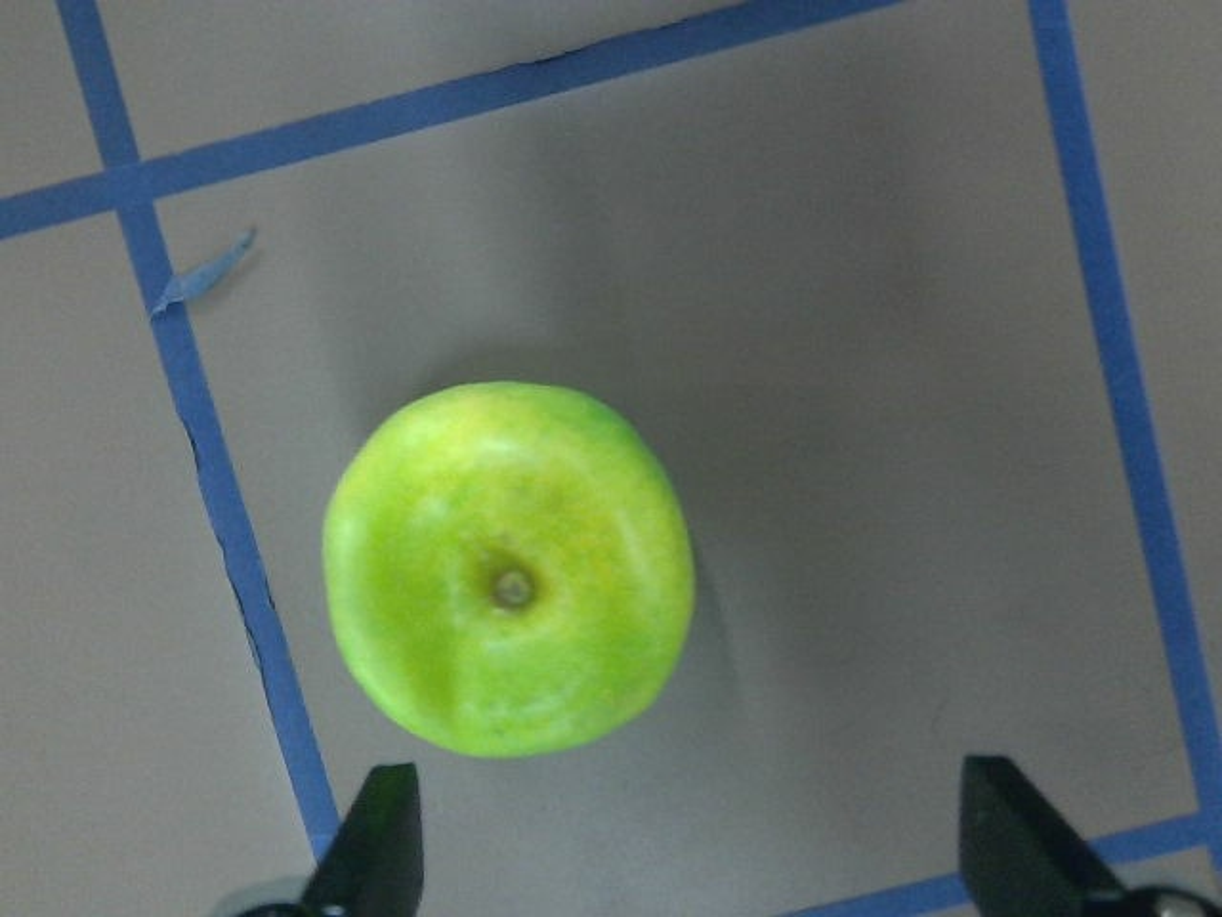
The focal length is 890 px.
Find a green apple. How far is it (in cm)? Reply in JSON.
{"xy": [506, 549], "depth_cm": 17.9}
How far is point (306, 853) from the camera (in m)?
0.24
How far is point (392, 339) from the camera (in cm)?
22.7
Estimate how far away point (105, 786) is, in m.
0.24
